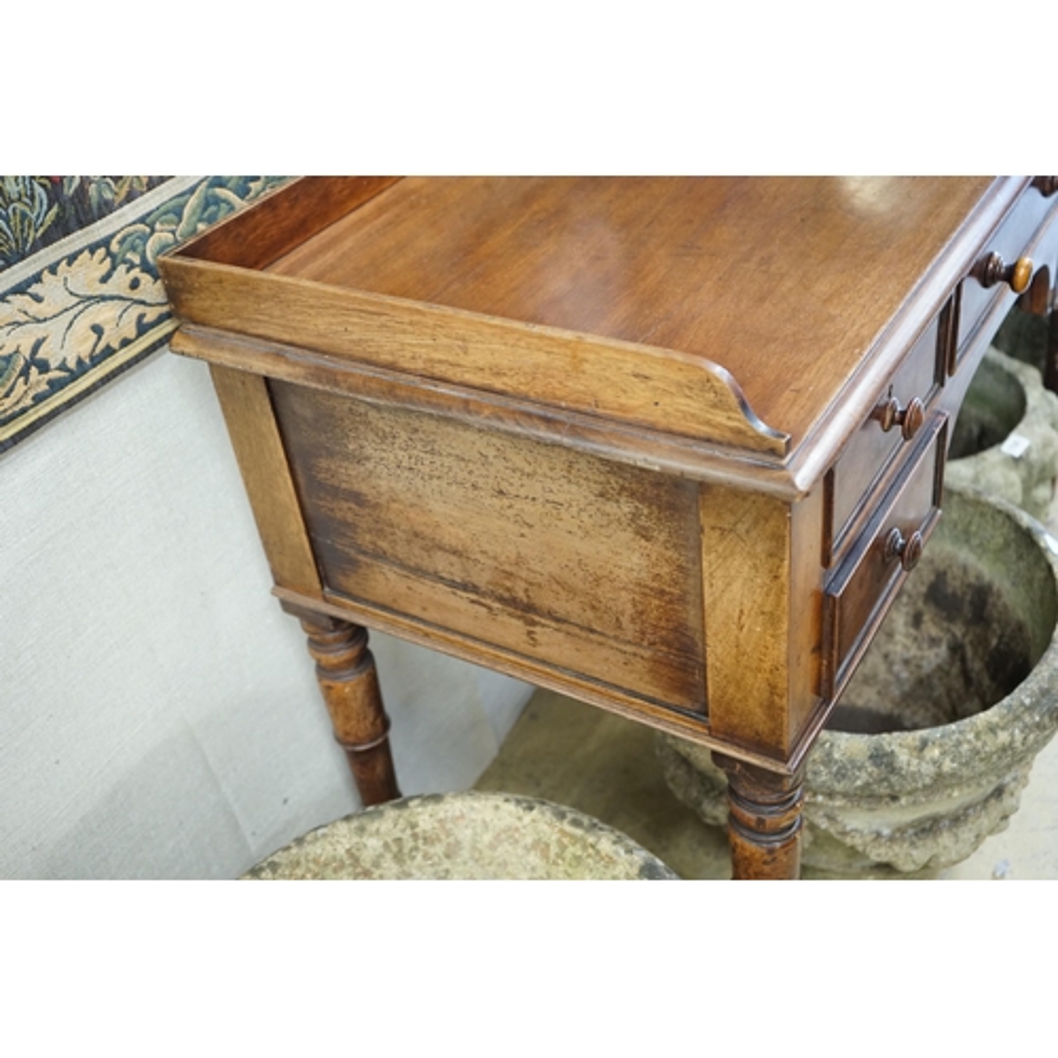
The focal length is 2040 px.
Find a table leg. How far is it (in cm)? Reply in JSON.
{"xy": [354, 703], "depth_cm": 194.7}
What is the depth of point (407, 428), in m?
1.623
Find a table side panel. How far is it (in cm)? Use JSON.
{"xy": [504, 538], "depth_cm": 163.9}
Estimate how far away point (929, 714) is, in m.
2.219
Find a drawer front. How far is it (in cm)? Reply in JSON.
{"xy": [883, 559], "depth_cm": 170.3}
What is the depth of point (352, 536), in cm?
175.2
